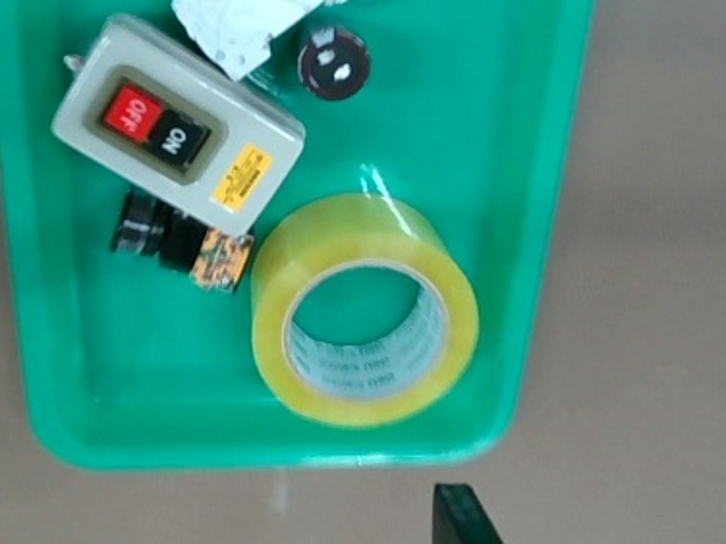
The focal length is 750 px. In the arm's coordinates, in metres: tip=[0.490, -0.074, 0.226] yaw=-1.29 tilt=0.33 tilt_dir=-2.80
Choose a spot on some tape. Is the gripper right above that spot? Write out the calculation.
Tape: at (367, 311)
Where the gripper would land: (228, 195)
Offset right in the picture ≈ 0.073 m
Offset up in the picture ≈ -0.092 m
Picture right, in the arm's axes = (cos(yaw), sin(yaw)) = (cos(-1.29), sin(-1.29)) = (0.277, -0.961)
Picture up, in the arm's axes = (-sin(yaw), cos(yaw)) = (0.961, 0.277)
Move = offset right × picture right + offset up × picture up = 0.073 × (0.277, -0.961) + (-0.092) × (0.961, 0.277) = (-0.068, -0.096) m
Target = tip + move = (0.490, -0.074) + (-0.068, -0.096) = (0.422, -0.170) m
Length of the move = √((-0.068)² + (-0.096)²) = 0.118 m
Lined up (within 0.02 m)? 0.118 ≥ 0.02, so no
